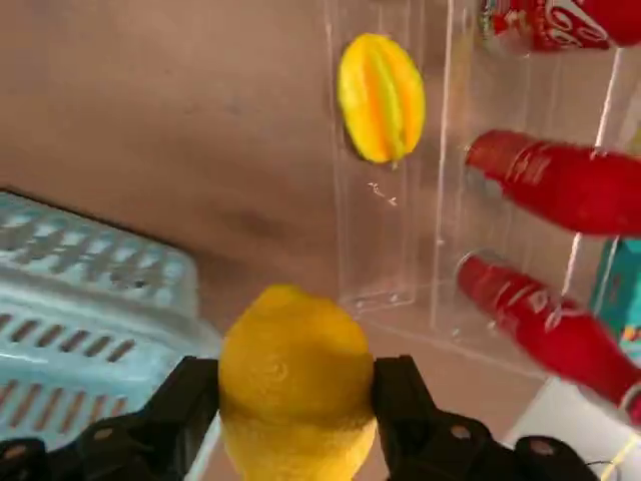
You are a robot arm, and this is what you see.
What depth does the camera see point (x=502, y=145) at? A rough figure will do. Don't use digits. Twenty-eight centimetres.
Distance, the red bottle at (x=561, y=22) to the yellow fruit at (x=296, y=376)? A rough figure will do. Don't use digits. Twenty-two centimetres.
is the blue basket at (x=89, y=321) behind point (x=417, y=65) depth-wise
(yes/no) No.
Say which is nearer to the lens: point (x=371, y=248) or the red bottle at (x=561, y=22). The red bottle at (x=561, y=22).
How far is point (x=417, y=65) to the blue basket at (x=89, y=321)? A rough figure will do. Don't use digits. Thirty-three centimetres.
